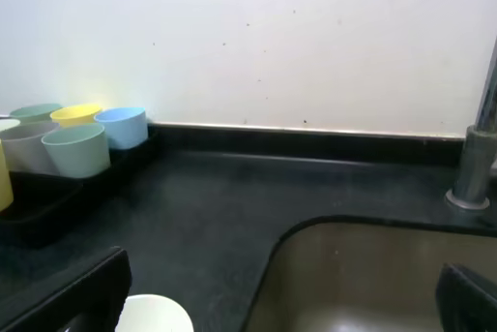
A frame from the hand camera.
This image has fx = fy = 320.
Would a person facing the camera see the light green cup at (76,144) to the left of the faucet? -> no
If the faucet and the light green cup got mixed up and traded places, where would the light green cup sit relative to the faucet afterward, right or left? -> right
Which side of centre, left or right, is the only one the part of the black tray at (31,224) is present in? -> left
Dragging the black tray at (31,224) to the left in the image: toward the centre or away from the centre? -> away from the centre
